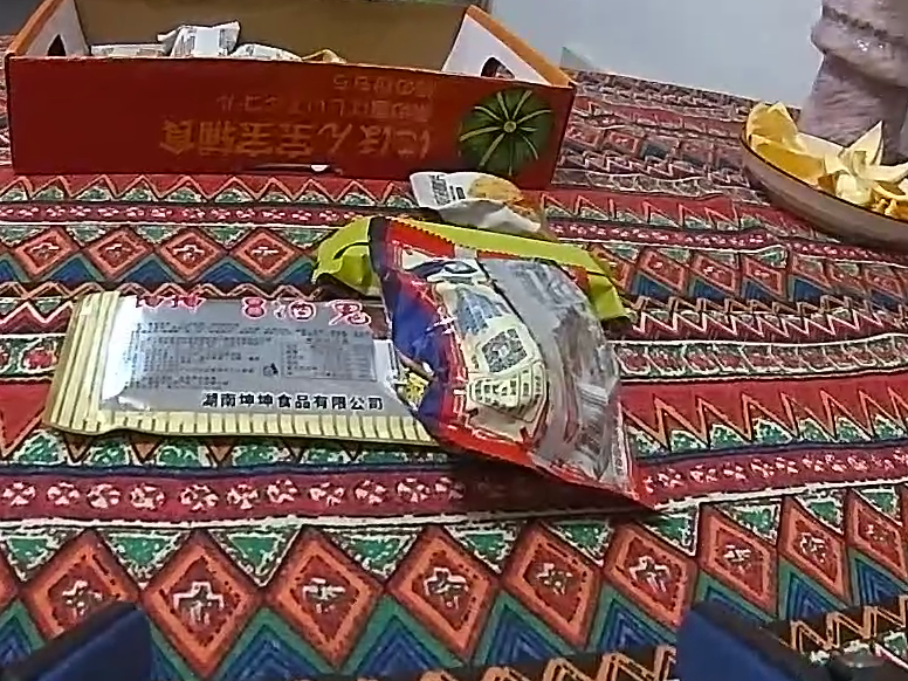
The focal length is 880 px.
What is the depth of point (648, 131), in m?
0.698
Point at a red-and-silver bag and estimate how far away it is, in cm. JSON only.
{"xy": [518, 367], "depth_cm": 29.0}
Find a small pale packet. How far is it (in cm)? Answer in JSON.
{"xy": [483, 192], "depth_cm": 48.2}
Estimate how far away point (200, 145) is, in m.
0.466
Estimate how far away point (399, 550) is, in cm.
27.0
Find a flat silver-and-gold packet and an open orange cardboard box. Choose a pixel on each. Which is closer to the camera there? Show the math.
Flat silver-and-gold packet: at (226, 367), depth ≈ 31.6 cm
Open orange cardboard box: at (284, 128), depth ≈ 47.2 cm
Depths: 31.6 < 47.2
Closer to the camera: flat silver-and-gold packet
